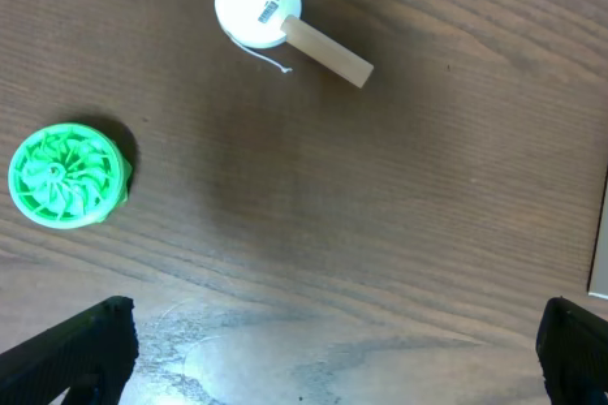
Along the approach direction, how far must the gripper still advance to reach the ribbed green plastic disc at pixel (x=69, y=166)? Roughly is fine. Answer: 115mm
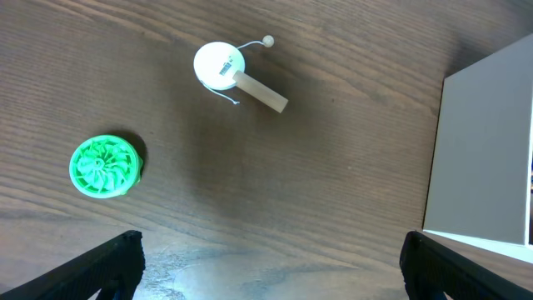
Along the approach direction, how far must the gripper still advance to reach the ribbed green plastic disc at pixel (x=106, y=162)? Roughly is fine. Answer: 121mm
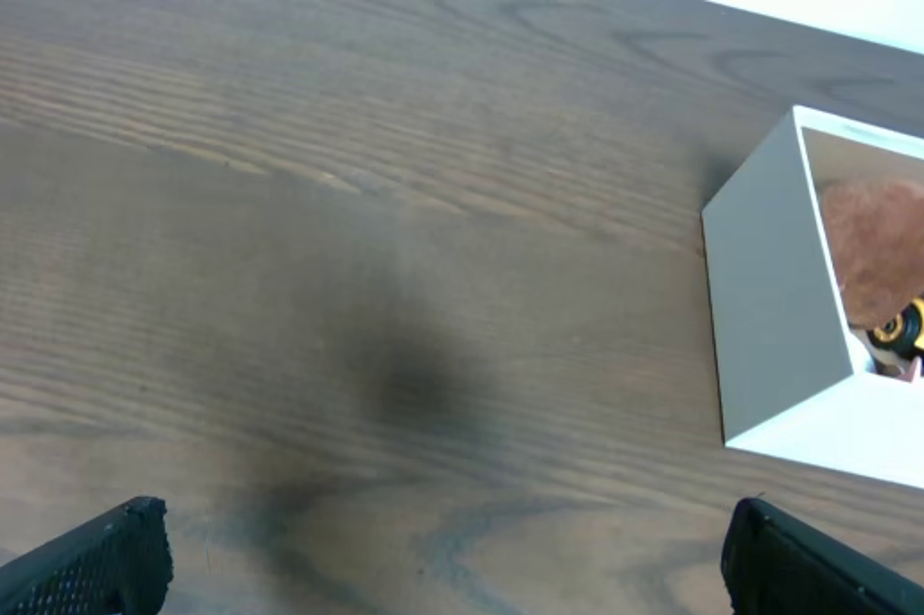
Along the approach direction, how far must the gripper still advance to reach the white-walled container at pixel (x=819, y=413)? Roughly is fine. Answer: 168mm
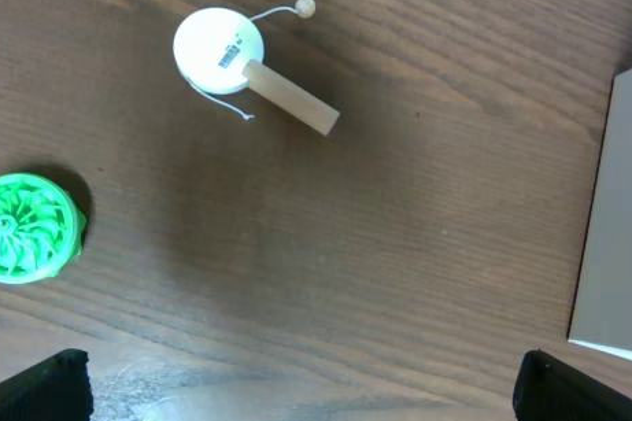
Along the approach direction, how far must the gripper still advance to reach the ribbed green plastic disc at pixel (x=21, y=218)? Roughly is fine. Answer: 114mm
